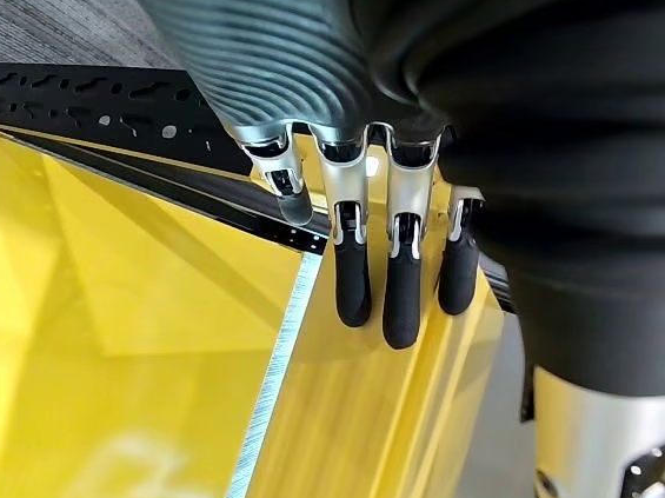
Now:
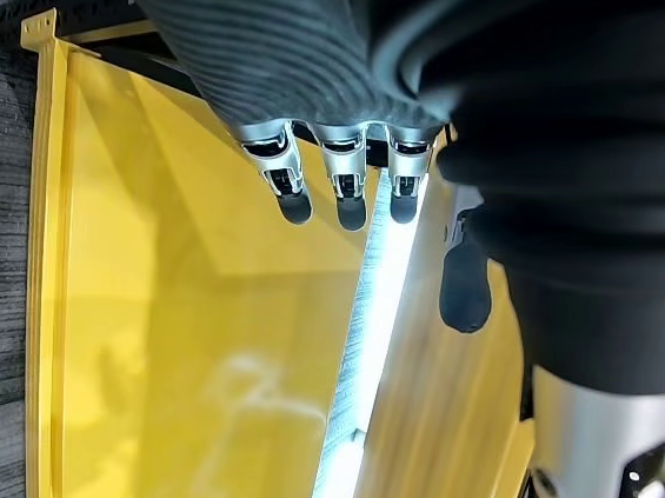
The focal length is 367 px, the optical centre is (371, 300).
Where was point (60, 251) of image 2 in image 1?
out of view
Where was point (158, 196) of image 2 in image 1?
[48, 272]
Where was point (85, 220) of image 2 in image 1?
out of view
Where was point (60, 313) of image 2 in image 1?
out of view
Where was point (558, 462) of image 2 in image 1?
on the gripper
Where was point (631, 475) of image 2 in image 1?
on the gripper
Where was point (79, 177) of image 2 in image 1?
out of view
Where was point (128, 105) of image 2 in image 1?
[33, 184]
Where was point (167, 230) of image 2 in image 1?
[53, 307]
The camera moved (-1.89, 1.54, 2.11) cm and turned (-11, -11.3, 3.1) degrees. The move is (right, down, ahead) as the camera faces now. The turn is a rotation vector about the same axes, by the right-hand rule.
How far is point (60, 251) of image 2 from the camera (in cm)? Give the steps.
Same point in image 1: out of view, so can't triangulate
Estimated depth ≈ 24.9 cm
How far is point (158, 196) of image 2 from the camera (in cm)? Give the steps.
Same point in image 1: (48, 272)
Lens distortion: small
With the camera's turn undone = (48, 272) rotated by (11, 11.3, -3.1) degrees = (150, 222)
Shift in y = 222 − 196 = 26 px
Pixels from centre = 222 − 300 = -78 px
Depth = (focal length × move down − pixels from centre × move ahead) / shift = (367 × 1.54 − (-78) × 2.11) / 26 = (565.18 − (-164.58)) / 26 = 729.76 / 26 = 28.1 cm
